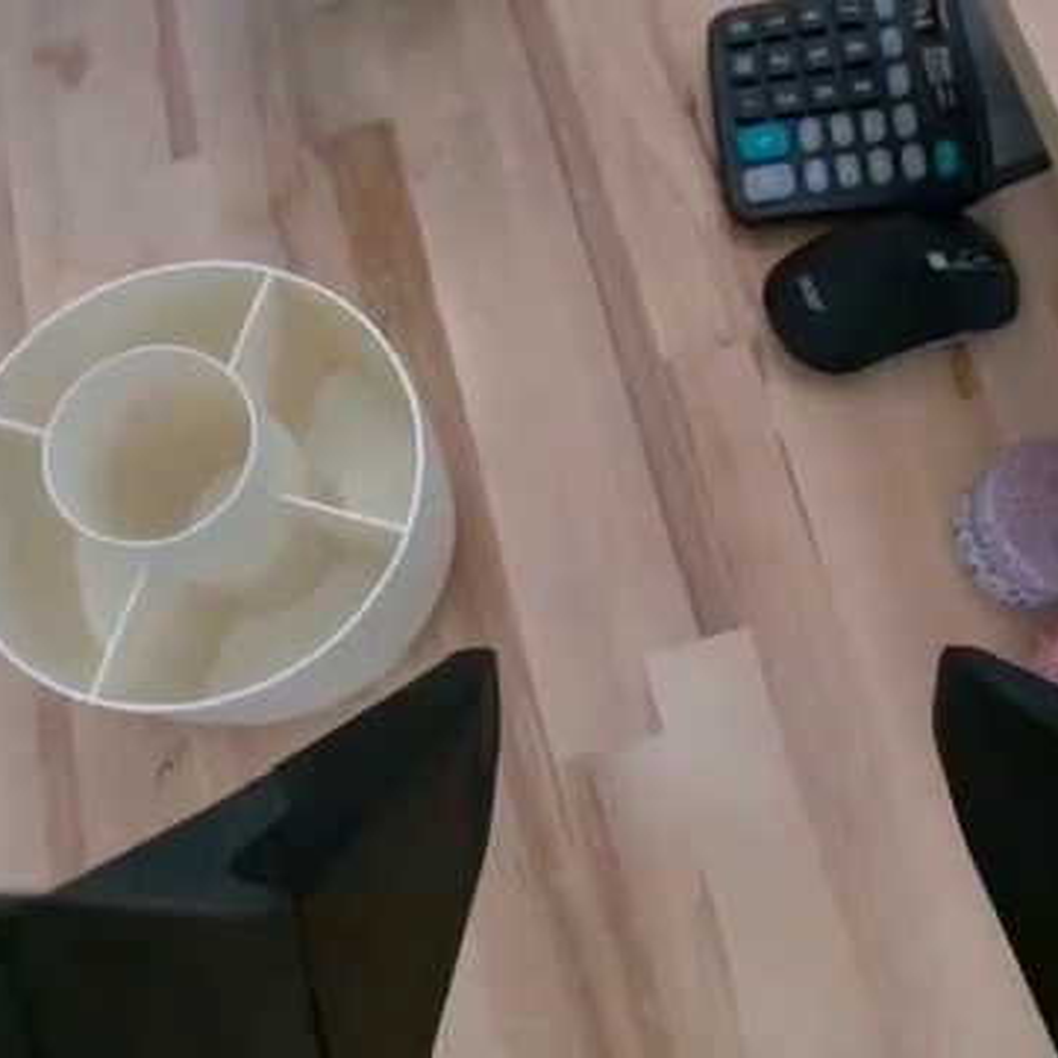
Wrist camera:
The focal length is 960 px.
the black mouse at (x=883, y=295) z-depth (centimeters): 39.8
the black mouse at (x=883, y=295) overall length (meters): 0.113
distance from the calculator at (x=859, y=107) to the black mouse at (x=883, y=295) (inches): 4.0
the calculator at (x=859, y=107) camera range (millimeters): 434
